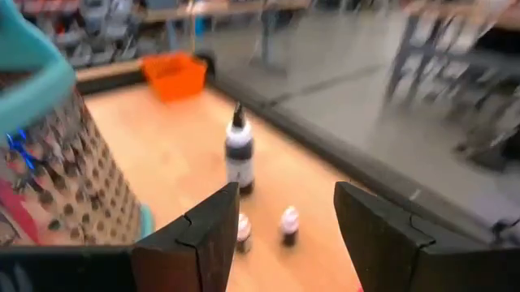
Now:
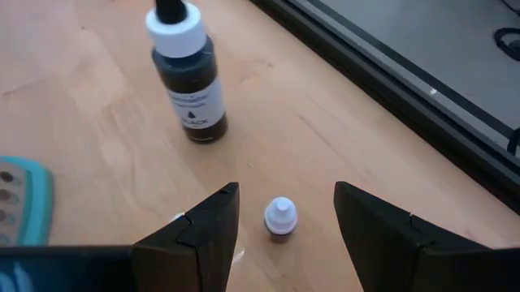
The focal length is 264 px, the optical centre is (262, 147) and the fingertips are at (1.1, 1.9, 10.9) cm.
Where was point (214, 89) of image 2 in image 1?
[251, 163]
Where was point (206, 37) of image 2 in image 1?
[250, 136]
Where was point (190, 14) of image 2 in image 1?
[246, 124]
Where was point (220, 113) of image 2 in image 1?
[252, 177]
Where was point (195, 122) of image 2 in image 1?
[239, 181]
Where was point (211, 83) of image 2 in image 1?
[250, 158]
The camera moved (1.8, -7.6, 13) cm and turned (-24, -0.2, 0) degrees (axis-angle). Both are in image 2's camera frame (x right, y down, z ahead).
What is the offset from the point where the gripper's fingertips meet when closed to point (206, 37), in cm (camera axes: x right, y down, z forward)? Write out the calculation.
Match in image 1: (250, 136)
Lens distortion: small
With the camera's turn undone = (250, 136) rotated by (24, 0.2, 0) degrees = (250, 16)
Shift in x = 250 - 206 = 44 px
Pixels from centre = 250 - 262 = -12 px
Depth = (focal length * move right - pixels from centre * move ahead) / shift = (264 * 1.8 - (-12) * 13) / 44 = (475.2 - (-156)) / 44 = 631.2 / 44 = 14.3 cm
Right of the camera = (x - centre x) * depth / focal length = (206 - 262) * 14.3 / 264 = -3.0 cm
Down from the camera = (y - centre y) * depth / focal length = (37 - 147) * 14.3 / 264 = -6.0 cm
From the fingertips = (right, down, depth) - fingertips = (-3.0, -6.0, 14.3) - (1.1, 1.9, 10.9) = (-4.1, -7.9, 3.4) cm
Is that point where the fingertips would close? no
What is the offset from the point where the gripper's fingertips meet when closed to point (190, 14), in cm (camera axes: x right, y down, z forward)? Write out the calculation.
Match in image 1: (246, 124)
Lens distortion: small
With the camera's turn undone = (246, 124) rotated by (24, 0.2, 0) degrees = (245, 1)
Shift in x = 245 - 190 = 55 px
Pixels from centre = 245 - 262 = -17 px
Depth = (focal length * move right - pixels from centre * move ahead) / shift = (264 * 1.8 - (-17) * 13) / 55 = (475.2 - (-221)) / 55 = 696.2 / 55 = 12.7 cm
Right of the camera = (x - centre x) * depth / focal length = (190 - 262) * 12.7 / 264 = -3.5 cm
Down from the camera = (y - centre y) * depth / focal length = (14 - 147) * 12.7 / 264 = -6.4 cm
From the fingertips = (right, down, depth) - fingertips = (-3.5, -6.4, 12.7) - (1.1, 1.9, 10.9) = (-4.6, -8.3, 1.8) cm
Is that point where the fingertips would close? no
